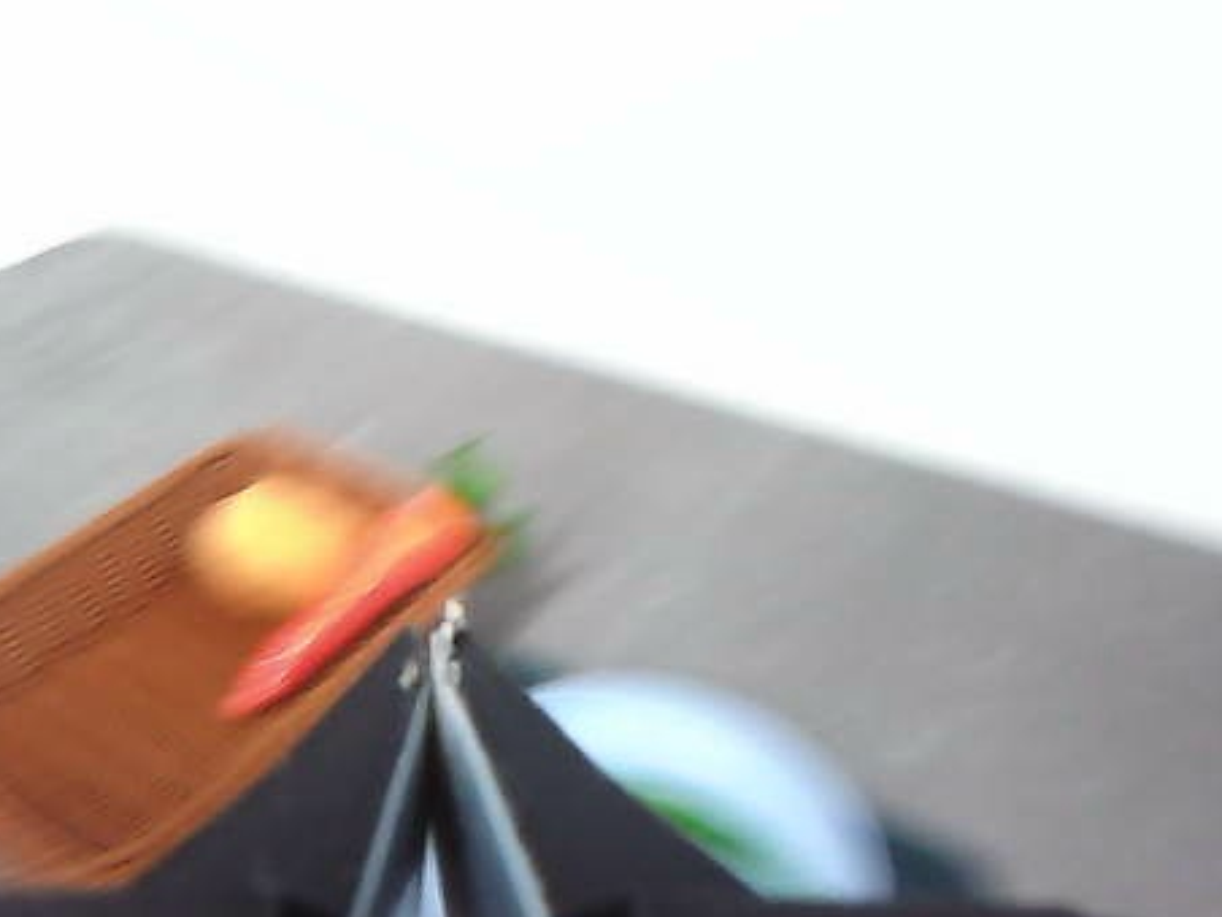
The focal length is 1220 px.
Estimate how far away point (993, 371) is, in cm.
75.4
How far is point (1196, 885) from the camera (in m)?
0.523
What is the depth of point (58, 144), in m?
1.077
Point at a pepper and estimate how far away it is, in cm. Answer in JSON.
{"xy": [420, 536], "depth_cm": 60.9}
